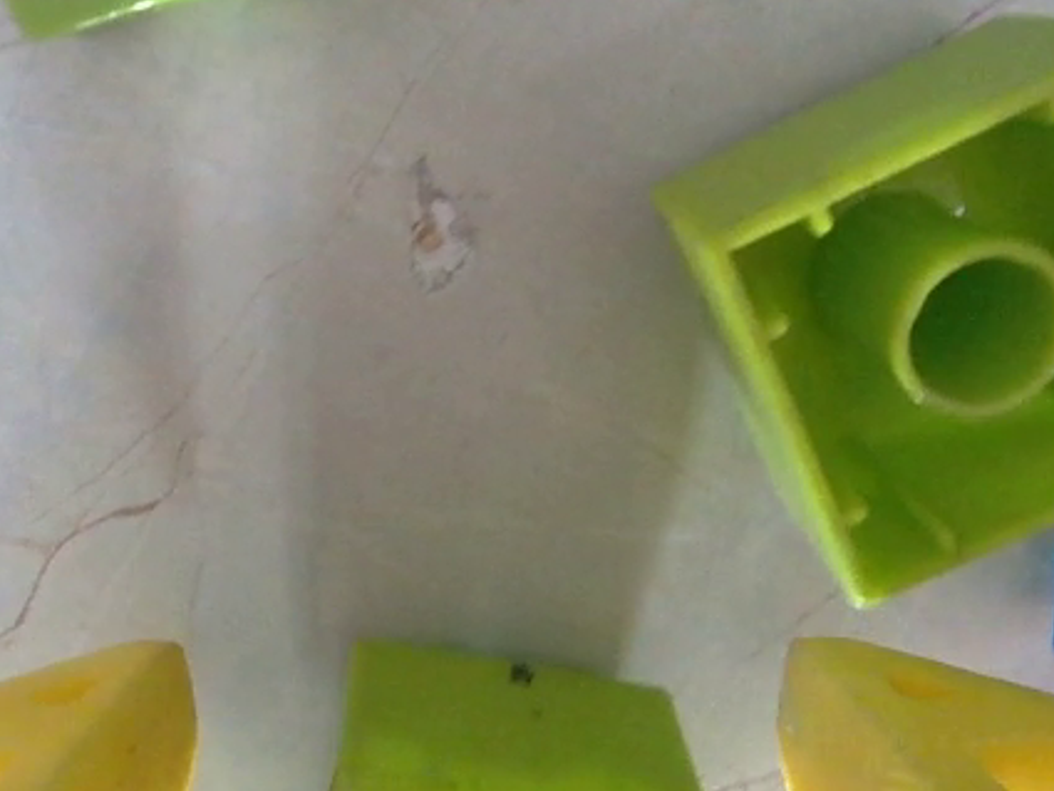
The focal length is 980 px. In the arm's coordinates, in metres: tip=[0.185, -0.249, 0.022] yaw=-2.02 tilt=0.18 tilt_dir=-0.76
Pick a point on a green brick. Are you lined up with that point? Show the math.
Green brick: pixel (504, 779)
Spot straight below the gripper: (485, 691)
Gap right in the image ≈ 0.001 m
Gap up in the image ≈ 0.000 m
Image right, in the arm's axes = (cos(yaw), sin(yaw)) = (cos(-2.02), sin(-2.02)) = (-0.434, -0.901)
Image up, in the arm's axes = (-sin(yaw), cos(yaw)) = (0.901, -0.434)
Move = gap right × image right + gap up × image up = 0.001 × (-0.434, -0.901) + 0.000 × (0.901, -0.434) = (0.000, -0.001) m
Goal = tip + move = (0.185, -0.249) + (0.000, -0.001) = (0.185, -0.250) m
Length of the move = √(0.000² + (-0.001)²) = 0.001 m
Lined up (within 0.02 m)? 0.001 < 0.02, so yes
